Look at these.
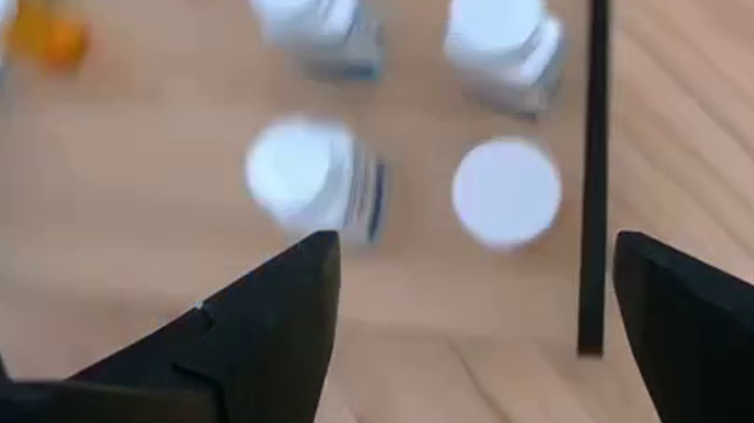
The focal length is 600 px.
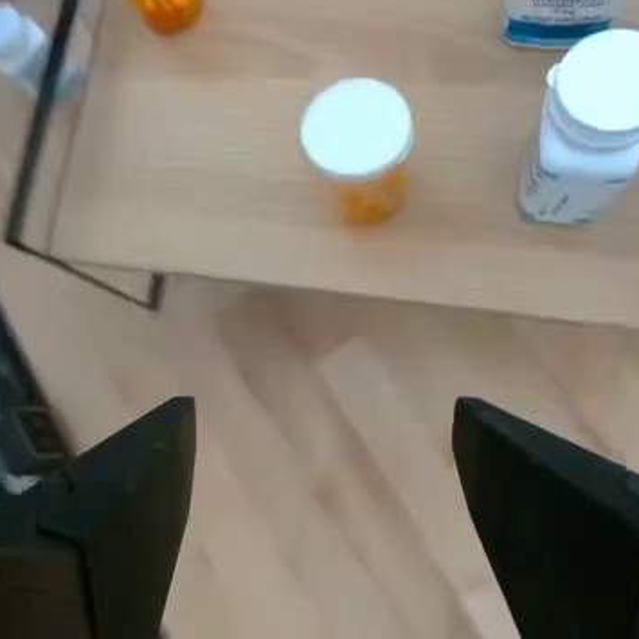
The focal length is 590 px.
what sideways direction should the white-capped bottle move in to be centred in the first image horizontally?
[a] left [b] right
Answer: [a]
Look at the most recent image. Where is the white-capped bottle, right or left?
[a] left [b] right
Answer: [a]
